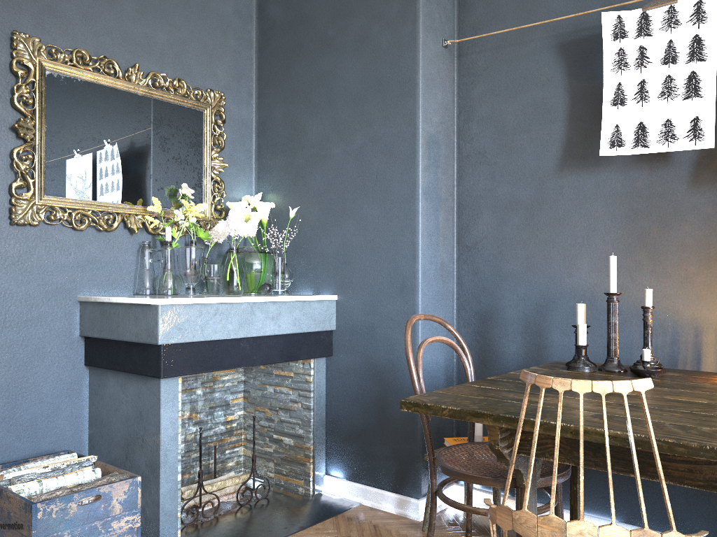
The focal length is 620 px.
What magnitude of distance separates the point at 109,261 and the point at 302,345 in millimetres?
945

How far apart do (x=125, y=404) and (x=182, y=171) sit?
1.17 m

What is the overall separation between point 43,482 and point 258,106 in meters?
2.16

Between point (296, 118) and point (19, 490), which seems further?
point (296, 118)

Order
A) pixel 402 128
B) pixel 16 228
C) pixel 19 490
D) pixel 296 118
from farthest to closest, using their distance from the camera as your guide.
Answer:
1. pixel 296 118
2. pixel 402 128
3. pixel 16 228
4. pixel 19 490

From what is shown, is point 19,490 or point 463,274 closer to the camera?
point 19,490

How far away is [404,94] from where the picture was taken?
9.20 ft

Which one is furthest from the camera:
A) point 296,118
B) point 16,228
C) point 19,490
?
point 296,118

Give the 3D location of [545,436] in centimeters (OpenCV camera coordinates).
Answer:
(50, 42, 164)

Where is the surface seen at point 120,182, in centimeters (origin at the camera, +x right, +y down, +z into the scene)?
(-108, -44, 280)

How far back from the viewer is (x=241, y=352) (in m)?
2.62

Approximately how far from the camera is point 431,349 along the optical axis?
2814 mm

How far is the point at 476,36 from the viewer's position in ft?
9.55

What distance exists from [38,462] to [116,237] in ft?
3.31

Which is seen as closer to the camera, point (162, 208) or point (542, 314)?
point (542, 314)

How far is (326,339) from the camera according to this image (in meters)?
3.03

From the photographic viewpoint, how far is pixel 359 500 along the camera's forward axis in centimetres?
290

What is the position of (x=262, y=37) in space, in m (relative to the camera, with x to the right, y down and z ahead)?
(-0.53, -1.33, 3.42)

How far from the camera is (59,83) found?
259 cm

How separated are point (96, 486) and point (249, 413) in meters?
1.16

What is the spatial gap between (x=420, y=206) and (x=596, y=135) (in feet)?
2.55

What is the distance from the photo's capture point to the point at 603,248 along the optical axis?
2532mm

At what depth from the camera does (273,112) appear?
3353mm
